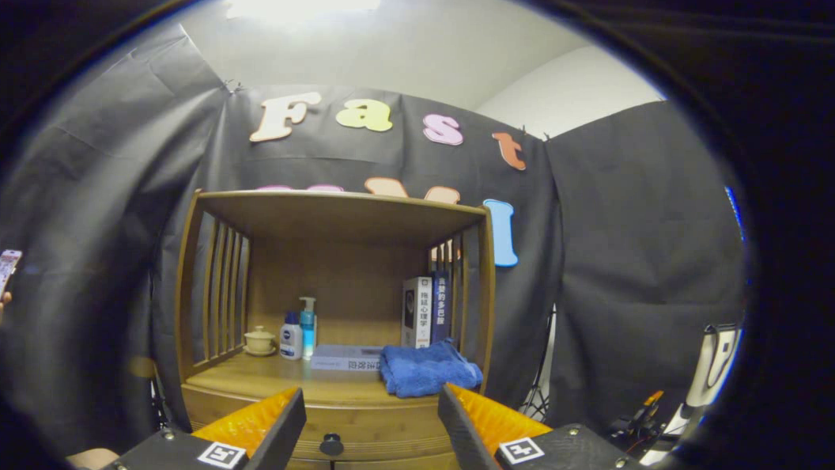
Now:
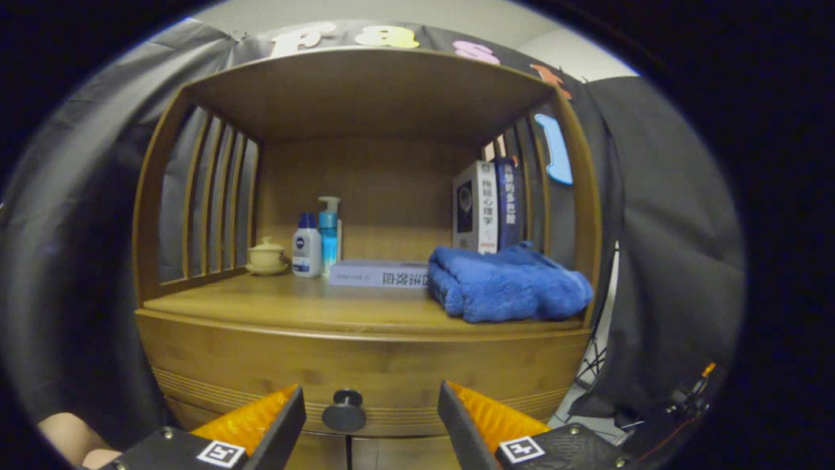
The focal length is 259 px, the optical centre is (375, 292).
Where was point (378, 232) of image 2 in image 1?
[344, 322]
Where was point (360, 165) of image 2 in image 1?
[331, 267]
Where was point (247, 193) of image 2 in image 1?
[242, 284]
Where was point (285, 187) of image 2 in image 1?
[272, 281]
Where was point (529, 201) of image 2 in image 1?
[454, 307]
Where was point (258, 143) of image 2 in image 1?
[249, 239]
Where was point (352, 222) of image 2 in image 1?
[325, 317]
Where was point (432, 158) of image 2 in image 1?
[388, 261]
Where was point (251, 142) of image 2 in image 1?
[244, 239]
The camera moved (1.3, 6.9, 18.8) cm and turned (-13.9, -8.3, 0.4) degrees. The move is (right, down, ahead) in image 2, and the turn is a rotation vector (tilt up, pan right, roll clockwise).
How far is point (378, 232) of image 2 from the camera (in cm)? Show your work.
Match in image 1: (344, 322)
Lens distortion: too large to triangulate
Depth ≈ 55.1 cm
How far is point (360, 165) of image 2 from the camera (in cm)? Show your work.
Match in image 1: (331, 267)
Lens distortion: too large to triangulate
Depth ≈ 51.8 cm
